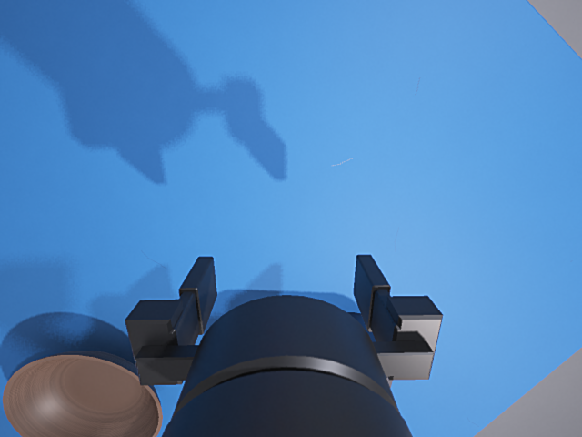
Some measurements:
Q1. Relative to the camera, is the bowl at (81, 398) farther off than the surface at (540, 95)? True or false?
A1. True

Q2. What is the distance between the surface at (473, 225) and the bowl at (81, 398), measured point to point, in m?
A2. Measured in 3D, the distance from the surface at (473, 225) to the bowl at (81, 398) is 0.361 m.

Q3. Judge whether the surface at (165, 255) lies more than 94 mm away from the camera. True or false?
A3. True

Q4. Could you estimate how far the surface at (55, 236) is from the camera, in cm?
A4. The surface at (55, 236) lies at roughly 20.6 cm from the camera.

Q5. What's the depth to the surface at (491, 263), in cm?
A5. The surface at (491, 263) has a depth from the camera of 23.2 cm.

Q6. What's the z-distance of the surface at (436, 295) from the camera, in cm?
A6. In camera coordinates, the surface at (436, 295) has a depth of 24.0 cm.

